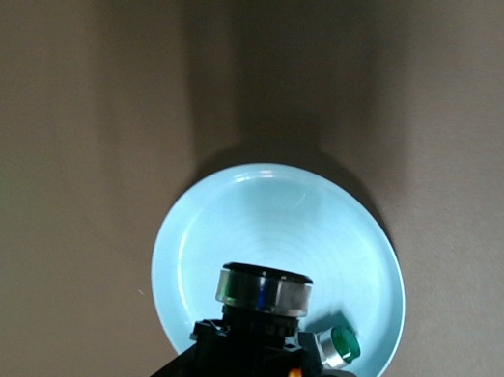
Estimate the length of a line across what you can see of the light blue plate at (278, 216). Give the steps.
Actual size ≈ 17.8 cm
Edge pixels: (156, 243), (403, 292)
Size in pixels = √((403 - 156)² + (292 - 243)²) = 252 px
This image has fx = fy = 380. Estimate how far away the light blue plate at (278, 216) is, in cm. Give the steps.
Distance = focal length · actual size / size in pixels = 380 · 17.8 / 252 = 26.8 cm
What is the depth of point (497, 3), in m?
0.202
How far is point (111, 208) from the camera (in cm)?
30.6
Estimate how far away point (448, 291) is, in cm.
24.1
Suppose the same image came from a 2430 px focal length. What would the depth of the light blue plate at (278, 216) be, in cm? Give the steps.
Distance = focal length · actual size / size in pixels = 2430 · 17.8 / 252 = 171.6 cm
